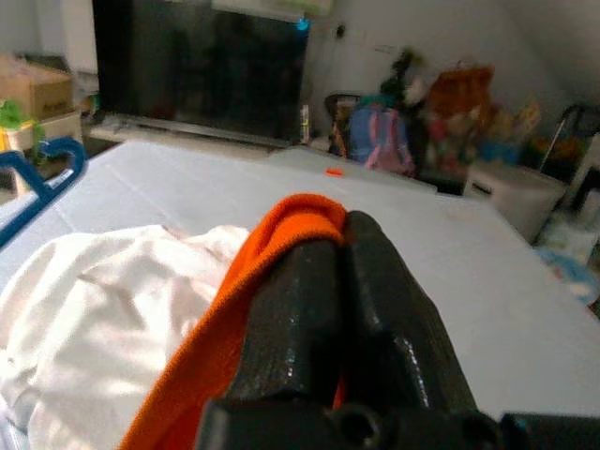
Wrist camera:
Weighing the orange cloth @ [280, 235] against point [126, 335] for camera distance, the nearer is the orange cloth @ [280, 235].
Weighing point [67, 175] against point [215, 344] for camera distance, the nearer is point [215, 344].
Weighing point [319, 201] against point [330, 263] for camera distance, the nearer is point [330, 263].
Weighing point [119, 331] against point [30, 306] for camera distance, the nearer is point [119, 331].
